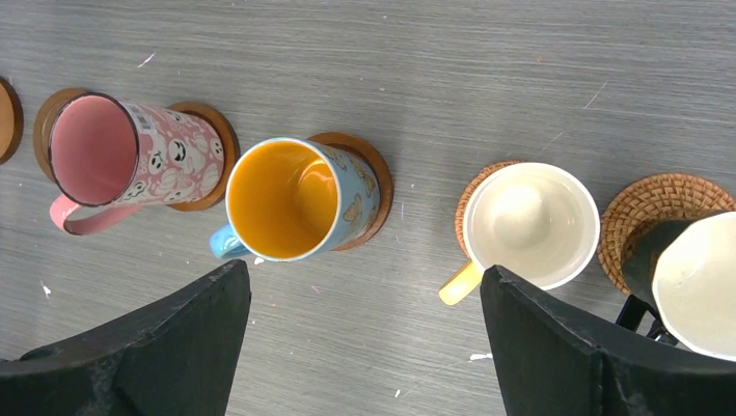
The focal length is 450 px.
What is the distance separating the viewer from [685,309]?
254 mm

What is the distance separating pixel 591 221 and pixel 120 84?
1.549 ft

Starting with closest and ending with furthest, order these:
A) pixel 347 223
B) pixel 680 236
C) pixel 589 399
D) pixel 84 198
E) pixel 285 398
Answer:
pixel 589 399
pixel 680 236
pixel 347 223
pixel 84 198
pixel 285 398

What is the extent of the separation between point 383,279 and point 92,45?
401 mm

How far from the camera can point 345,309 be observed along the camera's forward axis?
42.6 cm

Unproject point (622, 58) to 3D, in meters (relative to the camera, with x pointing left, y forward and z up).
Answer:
(-0.203, 0.355, 0.119)

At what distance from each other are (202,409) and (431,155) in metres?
0.321

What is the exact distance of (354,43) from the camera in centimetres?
41.2

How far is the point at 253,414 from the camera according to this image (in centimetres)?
45.7

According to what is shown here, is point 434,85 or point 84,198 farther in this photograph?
point 434,85

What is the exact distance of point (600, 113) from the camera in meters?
0.361

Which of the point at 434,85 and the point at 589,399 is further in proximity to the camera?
the point at 434,85

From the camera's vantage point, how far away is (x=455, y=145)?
0.393 m

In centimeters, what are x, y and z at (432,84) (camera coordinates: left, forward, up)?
(-5.7, 39.5, 10.8)

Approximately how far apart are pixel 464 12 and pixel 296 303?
30.7 cm

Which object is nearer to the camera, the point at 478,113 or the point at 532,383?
the point at 532,383

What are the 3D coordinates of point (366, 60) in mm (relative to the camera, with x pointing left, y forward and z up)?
(1, 410, 134)

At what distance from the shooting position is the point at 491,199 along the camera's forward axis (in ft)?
1.109

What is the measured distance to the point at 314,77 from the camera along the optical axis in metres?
0.424

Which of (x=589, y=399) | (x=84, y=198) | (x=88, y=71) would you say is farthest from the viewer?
(x=88, y=71)

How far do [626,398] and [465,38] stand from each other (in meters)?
0.368

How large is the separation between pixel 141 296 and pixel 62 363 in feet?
1.553

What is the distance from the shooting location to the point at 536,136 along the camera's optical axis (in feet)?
1.229
